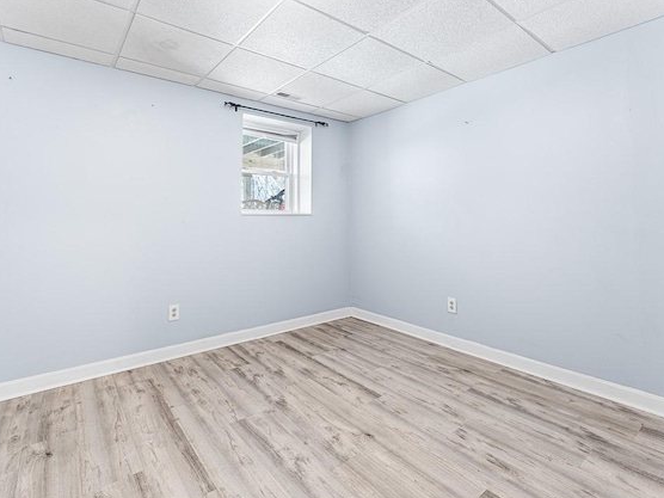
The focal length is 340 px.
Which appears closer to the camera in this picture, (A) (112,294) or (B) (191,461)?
(B) (191,461)

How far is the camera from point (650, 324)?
7.36 feet

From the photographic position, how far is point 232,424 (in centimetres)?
200

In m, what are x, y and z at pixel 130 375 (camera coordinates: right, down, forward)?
(-1.59, 1.00, 2.59)

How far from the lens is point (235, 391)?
7.87ft

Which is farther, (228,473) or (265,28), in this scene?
(265,28)

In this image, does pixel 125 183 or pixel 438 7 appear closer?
pixel 438 7

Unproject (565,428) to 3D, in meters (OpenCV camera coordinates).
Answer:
(1.35, 1.04, 2.05)

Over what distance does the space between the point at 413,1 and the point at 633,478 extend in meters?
2.65

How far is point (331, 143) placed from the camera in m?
4.13

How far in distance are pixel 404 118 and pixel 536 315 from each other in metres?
2.27

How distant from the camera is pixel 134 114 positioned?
2715 millimetres

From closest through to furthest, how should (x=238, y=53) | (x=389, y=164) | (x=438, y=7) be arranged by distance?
1. (x=438, y=7)
2. (x=238, y=53)
3. (x=389, y=164)

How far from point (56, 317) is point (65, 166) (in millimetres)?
1118

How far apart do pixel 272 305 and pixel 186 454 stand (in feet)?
6.48

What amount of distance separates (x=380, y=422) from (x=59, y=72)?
3.29m

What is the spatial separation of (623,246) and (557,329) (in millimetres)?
721

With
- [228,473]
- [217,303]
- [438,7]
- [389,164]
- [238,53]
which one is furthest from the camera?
[389,164]

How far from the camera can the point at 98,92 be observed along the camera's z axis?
2543 millimetres

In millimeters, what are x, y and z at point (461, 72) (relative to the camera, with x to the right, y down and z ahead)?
(1063, -1459, 2856)

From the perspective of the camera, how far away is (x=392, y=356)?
309cm

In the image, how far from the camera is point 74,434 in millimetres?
1853

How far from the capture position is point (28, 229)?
7.51 feet
